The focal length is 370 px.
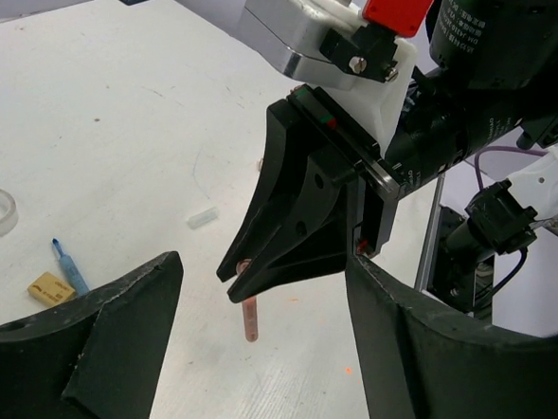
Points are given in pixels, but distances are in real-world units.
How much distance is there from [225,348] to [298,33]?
1.040 feet

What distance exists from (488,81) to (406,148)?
4.7 cm

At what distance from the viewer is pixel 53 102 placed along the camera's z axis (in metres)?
0.477

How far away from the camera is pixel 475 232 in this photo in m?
0.532

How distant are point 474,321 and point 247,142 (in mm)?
514

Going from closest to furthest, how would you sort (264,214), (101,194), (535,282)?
(264,214) → (101,194) → (535,282)

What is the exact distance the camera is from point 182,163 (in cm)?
49.7

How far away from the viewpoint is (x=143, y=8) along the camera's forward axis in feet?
2.300

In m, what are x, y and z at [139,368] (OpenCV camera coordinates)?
(-0.042, 0.047, 0.109)

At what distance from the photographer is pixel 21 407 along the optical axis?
0.061m

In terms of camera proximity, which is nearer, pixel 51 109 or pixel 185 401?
pixel 185 401

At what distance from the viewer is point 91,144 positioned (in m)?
0.459

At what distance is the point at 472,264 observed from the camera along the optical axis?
1.843 ft

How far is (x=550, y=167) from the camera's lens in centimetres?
43.9

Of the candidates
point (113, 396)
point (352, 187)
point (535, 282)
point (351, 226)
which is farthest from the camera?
point (535, 282)

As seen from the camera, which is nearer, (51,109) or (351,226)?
(351,226)

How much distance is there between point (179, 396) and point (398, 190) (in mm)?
276

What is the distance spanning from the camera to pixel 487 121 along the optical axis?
204 mm

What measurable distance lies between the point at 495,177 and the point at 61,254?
80.2cm

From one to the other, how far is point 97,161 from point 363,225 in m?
0.360

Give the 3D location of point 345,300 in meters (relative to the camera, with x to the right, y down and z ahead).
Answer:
(0.082, 0.113, 0.456)

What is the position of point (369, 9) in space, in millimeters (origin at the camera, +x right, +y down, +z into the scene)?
(29, -63, 119)

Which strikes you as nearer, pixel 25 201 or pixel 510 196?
pixel 25 201
